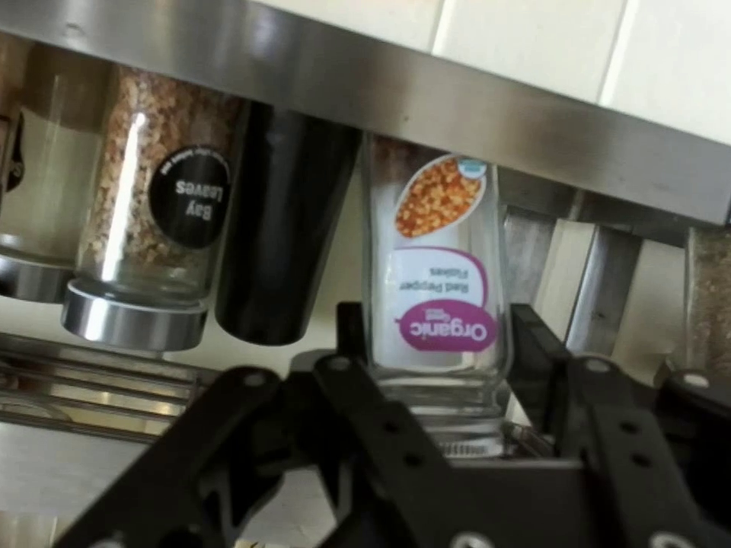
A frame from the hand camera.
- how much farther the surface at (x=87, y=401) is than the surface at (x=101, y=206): 2.9 cm
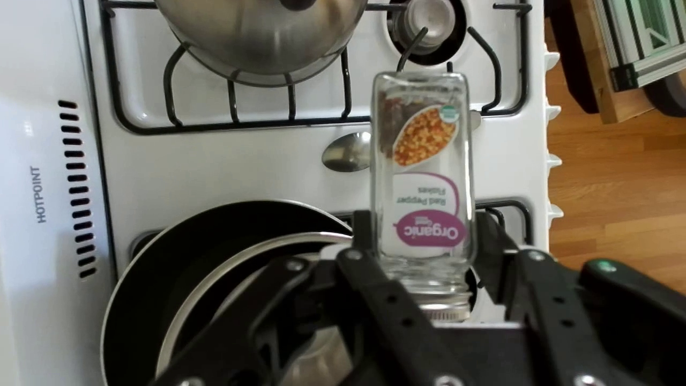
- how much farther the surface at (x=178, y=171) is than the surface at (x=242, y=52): 7.9 cm
